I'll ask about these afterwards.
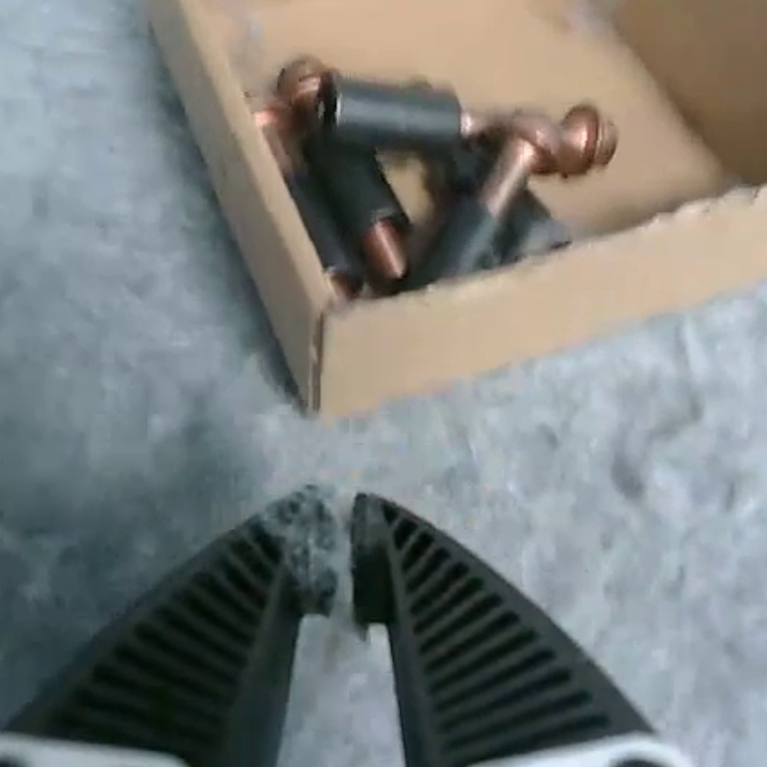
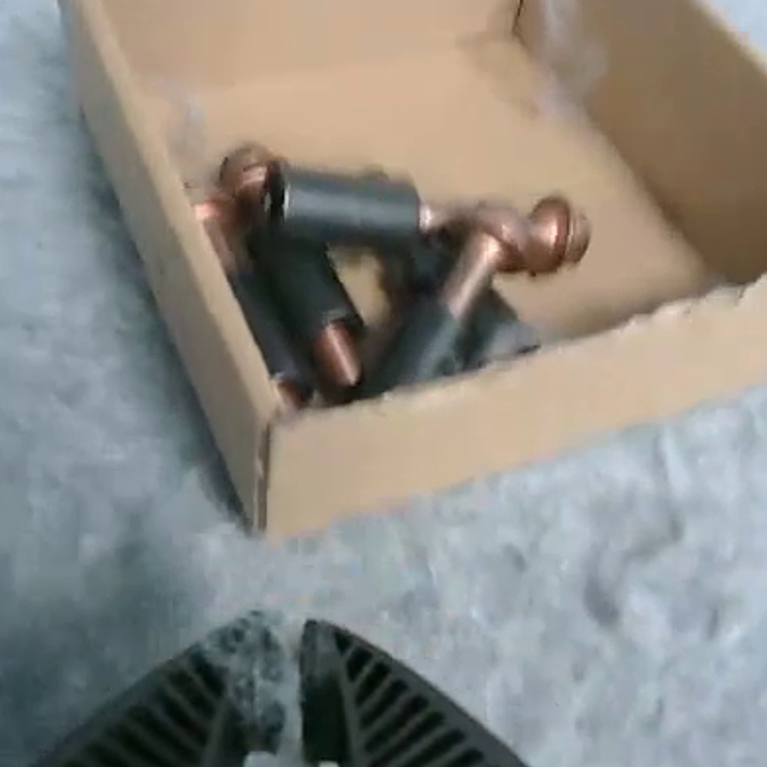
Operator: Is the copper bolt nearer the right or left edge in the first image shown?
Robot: Right
